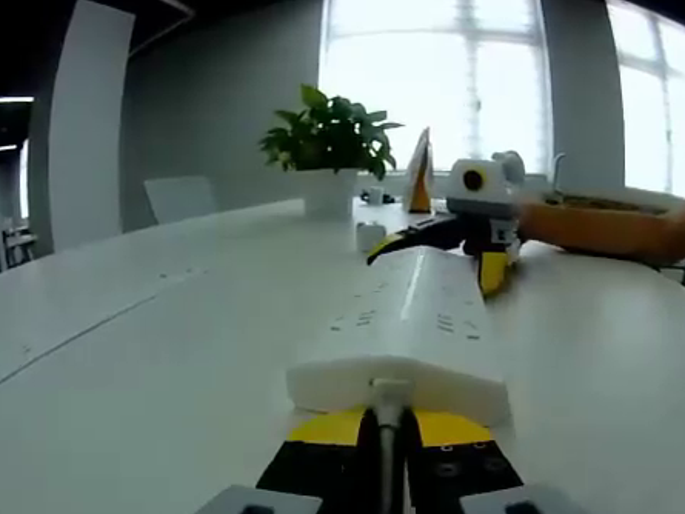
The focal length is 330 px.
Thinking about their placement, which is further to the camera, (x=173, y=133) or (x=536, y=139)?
(x=173, y=133)

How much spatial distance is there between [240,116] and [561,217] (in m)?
2.659

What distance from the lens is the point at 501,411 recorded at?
110 mm

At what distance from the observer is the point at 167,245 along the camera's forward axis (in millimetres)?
578

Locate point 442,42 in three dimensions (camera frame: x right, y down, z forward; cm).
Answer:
(71.6, -165.2, 202.7)

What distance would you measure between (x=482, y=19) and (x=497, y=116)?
845mm

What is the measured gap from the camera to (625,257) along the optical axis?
352 millimetres

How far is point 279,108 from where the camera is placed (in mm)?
2388

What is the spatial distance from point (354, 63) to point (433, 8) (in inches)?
31.61

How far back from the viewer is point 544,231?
40.5cm

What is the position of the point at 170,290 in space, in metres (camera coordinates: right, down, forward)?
(-0.186, 0.035, 0.316)

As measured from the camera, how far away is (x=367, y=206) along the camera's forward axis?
114.4cm

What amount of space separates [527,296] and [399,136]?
2254 millimetres

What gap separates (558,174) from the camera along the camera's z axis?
6.316 feet

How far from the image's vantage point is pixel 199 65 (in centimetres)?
251.0

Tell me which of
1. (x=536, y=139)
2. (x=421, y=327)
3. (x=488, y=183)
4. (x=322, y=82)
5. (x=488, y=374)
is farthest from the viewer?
(x=322, y=82)

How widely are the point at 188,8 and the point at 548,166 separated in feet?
11.368

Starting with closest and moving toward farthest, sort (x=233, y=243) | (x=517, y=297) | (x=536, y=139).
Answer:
(x=517, y=297), (x=233, y=243), (x=536, y=139)

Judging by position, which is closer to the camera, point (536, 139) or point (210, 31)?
point (536, 139)

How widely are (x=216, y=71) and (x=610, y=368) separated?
320.3 centimetres

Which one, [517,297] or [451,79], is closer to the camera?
[517,297]

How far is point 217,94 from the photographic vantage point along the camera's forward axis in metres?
2.511

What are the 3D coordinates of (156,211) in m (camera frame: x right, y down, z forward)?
(-0.742, -0.177, 1.138)
